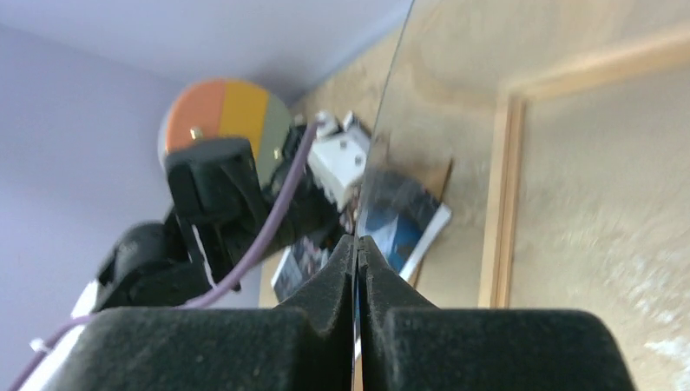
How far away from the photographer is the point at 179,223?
1.103 ft

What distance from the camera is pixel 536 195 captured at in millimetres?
350

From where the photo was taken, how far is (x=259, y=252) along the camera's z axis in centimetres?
32.4

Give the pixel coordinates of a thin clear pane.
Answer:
(388, 120)

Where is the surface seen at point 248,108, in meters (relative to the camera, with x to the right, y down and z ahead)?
(-0.177, -0.161, 0.708)

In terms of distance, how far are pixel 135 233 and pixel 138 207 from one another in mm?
528

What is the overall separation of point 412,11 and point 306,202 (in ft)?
1.182

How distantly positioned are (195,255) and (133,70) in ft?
2.254

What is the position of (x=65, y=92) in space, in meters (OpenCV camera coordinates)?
(-0.540, -0.199, 0.749)

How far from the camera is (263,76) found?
82.6cm

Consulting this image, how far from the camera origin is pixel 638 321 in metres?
0.267

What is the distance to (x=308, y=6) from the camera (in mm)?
601

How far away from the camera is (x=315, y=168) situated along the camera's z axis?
35.8 centimetres

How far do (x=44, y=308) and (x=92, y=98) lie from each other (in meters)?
0.406

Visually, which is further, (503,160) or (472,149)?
(472,149)

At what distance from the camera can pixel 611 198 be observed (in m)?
0.297

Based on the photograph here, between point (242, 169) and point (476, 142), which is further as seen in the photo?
point (476, 142)

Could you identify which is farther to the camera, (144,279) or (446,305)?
(446,305)
